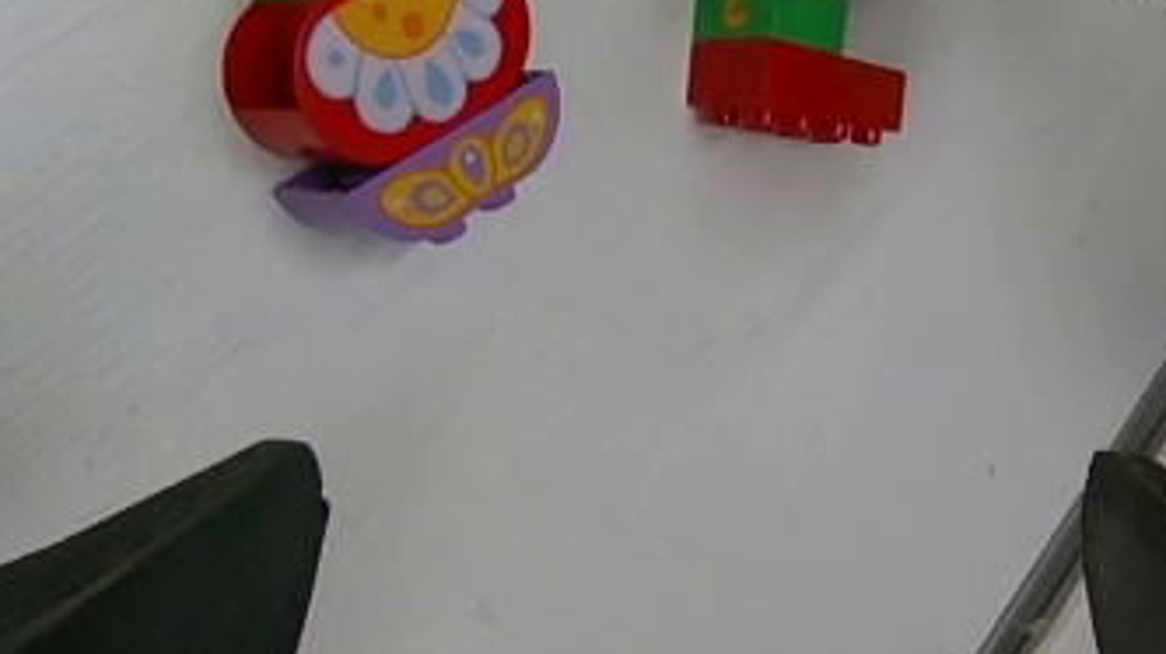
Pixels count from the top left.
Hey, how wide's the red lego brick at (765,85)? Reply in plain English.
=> 0.025 m or so.
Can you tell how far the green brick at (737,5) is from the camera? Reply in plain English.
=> Estimated at 0.395 m.
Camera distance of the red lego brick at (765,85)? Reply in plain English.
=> Roughly 0.391 m.
